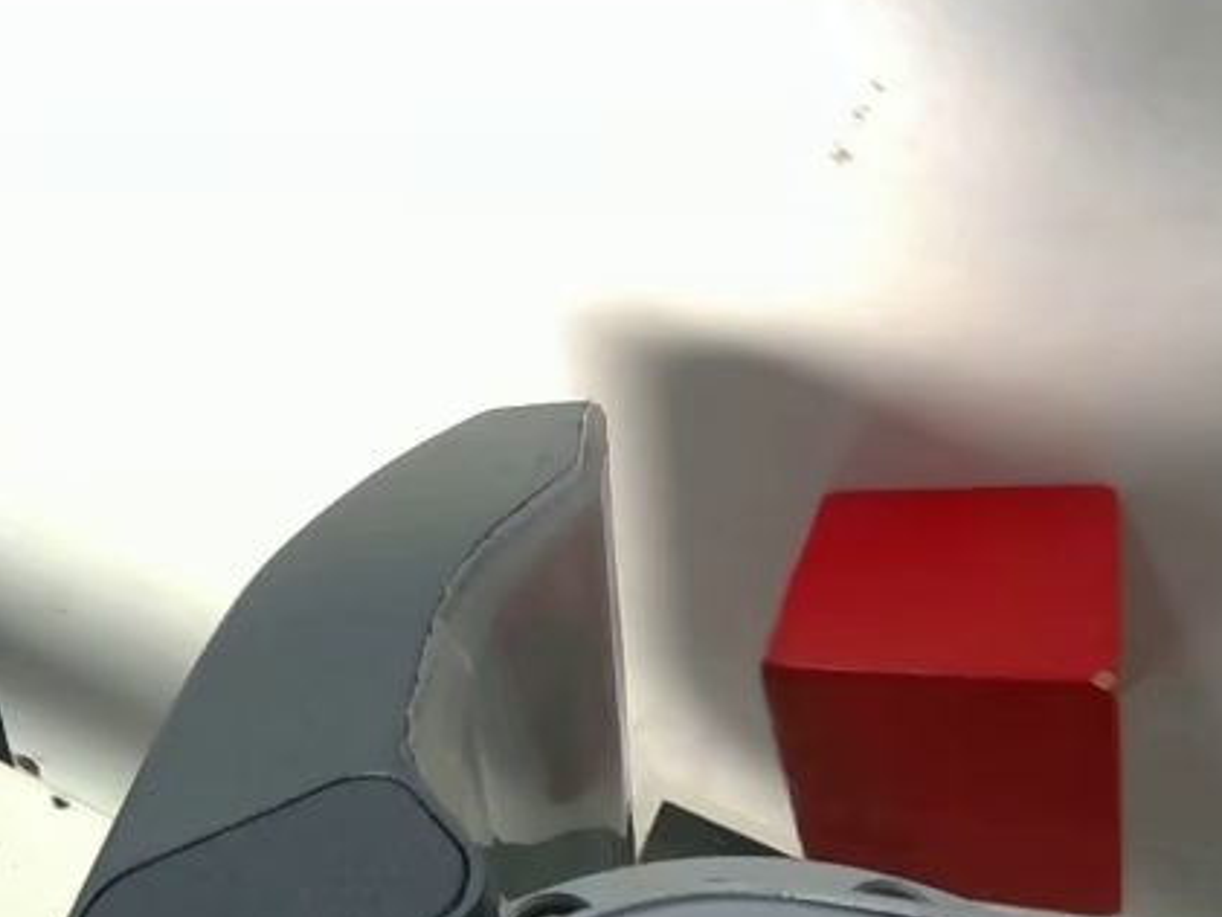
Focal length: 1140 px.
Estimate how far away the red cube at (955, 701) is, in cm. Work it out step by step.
Real span ≈ 3.9 cm
Endpoints: (770, 703), (1116, 700)
Span in the image = √((1116 − 770)² + (703 − 700)²) = 346 px
Distance from the camera = focal length × real span ÷ span in the image = 1140 × 3.9 ÷ 346 = 12.8 cm
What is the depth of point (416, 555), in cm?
9.3
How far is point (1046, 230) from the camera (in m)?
0.135
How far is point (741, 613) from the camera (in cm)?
18.7
